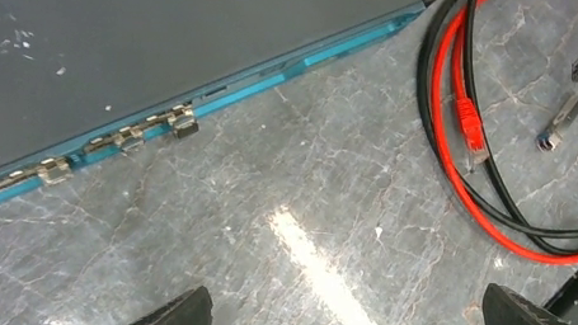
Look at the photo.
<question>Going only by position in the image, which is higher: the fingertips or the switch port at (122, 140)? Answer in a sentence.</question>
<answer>In the image, the switch port at (122, 140) appears higher than the fingertips.</answer>
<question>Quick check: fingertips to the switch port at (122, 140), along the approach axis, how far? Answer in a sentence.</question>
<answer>The approach-axis offset between the TCP and the switch port at (122, 140) is 4.6 in.</answer>
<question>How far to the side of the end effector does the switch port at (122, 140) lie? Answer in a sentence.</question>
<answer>Laterally, the switch port at (122, 140) lies away from the gripper tips by 4.5 in to the left.</answer>
